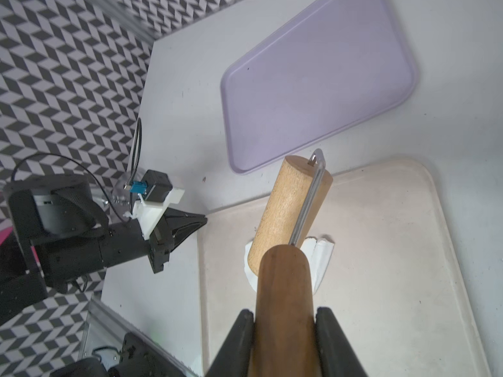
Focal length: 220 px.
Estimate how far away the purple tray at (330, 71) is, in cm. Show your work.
True size ≈ 29.9 cm
Opposite edges: (223, 111), (399, 32)
Size in the image = sqrt((399 - 223)^2 + (111 - 32)^2) = 193 px
Depth = focal length * true size / size in the image = 220 * 29.9 / 193 = 34.1 cm
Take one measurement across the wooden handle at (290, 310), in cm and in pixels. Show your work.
True size ≈ 2.1 cm
Opposite edges: (255, 310), (313, 310)
Size in the image = 313 - 255 = 58 px
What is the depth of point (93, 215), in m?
0.27
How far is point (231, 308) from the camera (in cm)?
35.2
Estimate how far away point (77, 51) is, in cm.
53.2
